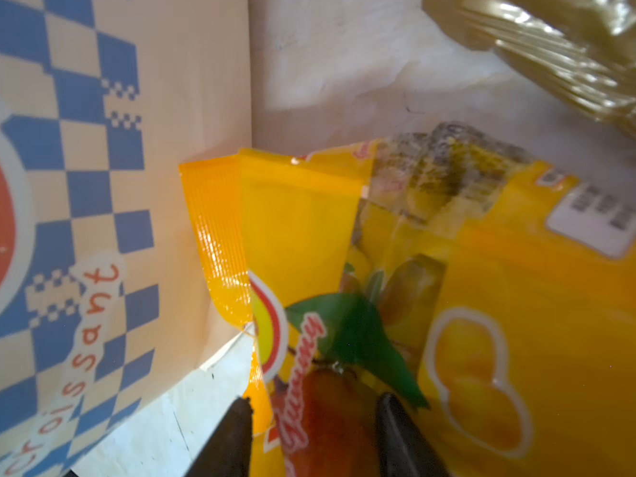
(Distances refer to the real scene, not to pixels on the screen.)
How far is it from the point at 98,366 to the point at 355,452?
8.5 cm

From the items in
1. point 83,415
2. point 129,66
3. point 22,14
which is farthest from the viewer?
point 83,415

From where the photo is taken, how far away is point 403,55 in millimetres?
131

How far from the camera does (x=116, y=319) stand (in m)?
0.104

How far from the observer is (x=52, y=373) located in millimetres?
93

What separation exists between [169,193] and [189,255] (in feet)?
0.085

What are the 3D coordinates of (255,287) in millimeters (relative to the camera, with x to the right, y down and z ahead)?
(-17, 12, 87)

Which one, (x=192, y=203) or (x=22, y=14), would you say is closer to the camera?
(x=22, y=14)

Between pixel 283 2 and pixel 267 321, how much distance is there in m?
0.151

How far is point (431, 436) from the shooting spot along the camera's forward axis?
0.077 meters

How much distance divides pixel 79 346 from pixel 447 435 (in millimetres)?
104

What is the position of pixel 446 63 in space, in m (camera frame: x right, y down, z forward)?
(0.049, -0.063, 0.123)

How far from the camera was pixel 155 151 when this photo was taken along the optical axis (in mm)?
101

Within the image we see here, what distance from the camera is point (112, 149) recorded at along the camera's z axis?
8.8cm

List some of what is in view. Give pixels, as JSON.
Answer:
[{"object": "glossy yellow-orange snack packet", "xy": [563, 353]}]

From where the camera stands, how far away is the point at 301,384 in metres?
0.087

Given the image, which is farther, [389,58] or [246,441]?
[389,58]

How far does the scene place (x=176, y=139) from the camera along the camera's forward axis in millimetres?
107
